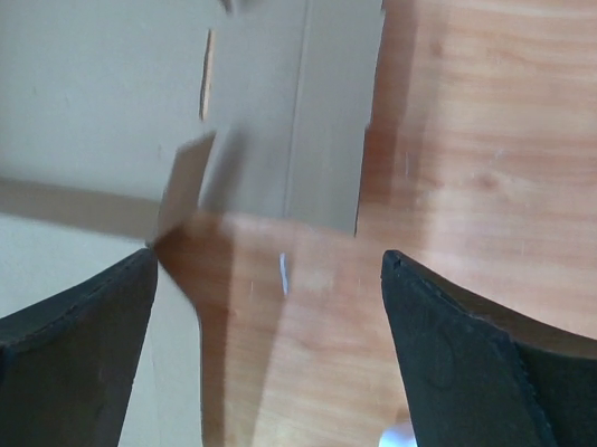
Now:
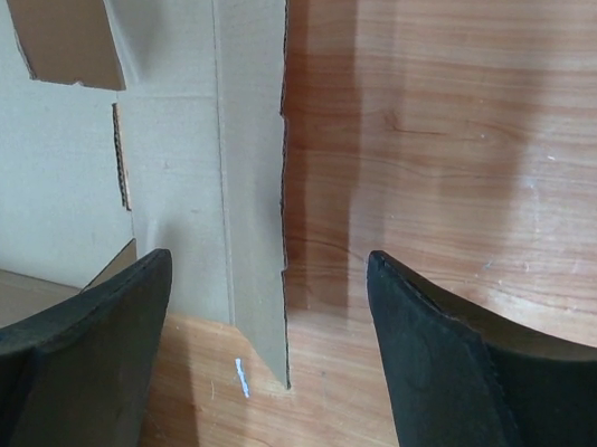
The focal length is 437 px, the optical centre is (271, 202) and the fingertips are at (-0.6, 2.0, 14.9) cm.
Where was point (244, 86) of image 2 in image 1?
[332, 17]
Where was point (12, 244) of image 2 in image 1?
[67, 157]
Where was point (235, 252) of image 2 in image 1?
[298, 153]
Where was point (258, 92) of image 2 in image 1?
[345, 22]
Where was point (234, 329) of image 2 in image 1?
[283, 224]
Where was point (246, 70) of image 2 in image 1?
[337, 2]
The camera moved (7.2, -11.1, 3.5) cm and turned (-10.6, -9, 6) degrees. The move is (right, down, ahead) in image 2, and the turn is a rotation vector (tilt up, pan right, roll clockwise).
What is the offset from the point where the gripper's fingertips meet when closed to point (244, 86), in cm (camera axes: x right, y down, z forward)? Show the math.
Match in image 1: (332, 17)
Lens distortion: small
Corrected for the turn = (332, 17) rotated by (10.6, 9, -6) degrees = (387, -107)
Disparity in y = -107 - 86 = -193 px
Pixels from centre = -107 - 202 = -309 px
Depth = (focal length · move down - pixels from centre · move ahead) / disparity = (437 · (-11.1) - (-309) · 3.5) / (-193) = (-4850.7 - (-1081.5)) / (-193) = -3769.2 / (-193) = 19.5 cm
Right of the camera = (x - centre x) · depth / focal length = (244 - 271) · 19.5 / 437 = -1.2 cm
Down from the camera = (y - centre y) · depth / focal length = (86 - 202) · 19.5 / 437 = -5.2 cm
From the fingertips = (right, down, depth) - fingertips = (-1.2, -5.2, 19.5) - (-0.6, 2.0, 14.9) = (-0.6, -7.2, 4.6) cm
Between the fingers? no
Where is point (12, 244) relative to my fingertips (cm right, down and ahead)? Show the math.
Match in image 1: (67, 157)
Lens distortion: small
Corrected for the turn = (67, 157) rotated by (10.6, 9, -6) degrees = (133, 96)
Disparity in y = 96 - 244 = -148 px
Pixels from centre = 96 - 202 = -106 px
Depth = (focal length · move down - pixels from centre · move ahead) / disparity = (437 · (-11.1) - (-106) · 3.5) / (-148) = (-4850.7 - (-371)) / (-148) = -4479.7 / (-148) = 30.3 cm
Right of the camera ≈ -18.2 cm
Down from the camera ≈ 2.9 cm
From the fingertips = (right, down, depth) - fingertips = (-18.2, 2.9, 30.3) - (-0.6, 2.0, 14.9) = (-17.6, 0.9, 15.4) cm
Between the fingers? no
